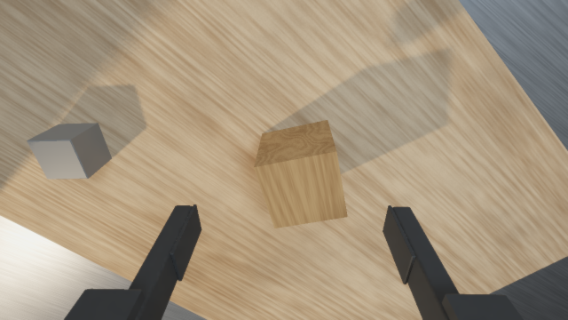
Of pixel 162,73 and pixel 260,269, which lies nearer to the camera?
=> Pixel 162,73.
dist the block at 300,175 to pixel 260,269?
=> About 157 millimeters.
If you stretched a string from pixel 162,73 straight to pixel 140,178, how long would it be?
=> About 93 millimeters.
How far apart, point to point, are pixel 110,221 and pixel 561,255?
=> About 418 millimeters.
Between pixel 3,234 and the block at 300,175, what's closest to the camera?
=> The block at 300,175.
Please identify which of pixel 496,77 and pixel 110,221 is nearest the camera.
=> Pixel 496,77.
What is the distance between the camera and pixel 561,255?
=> About 259 millimeters.
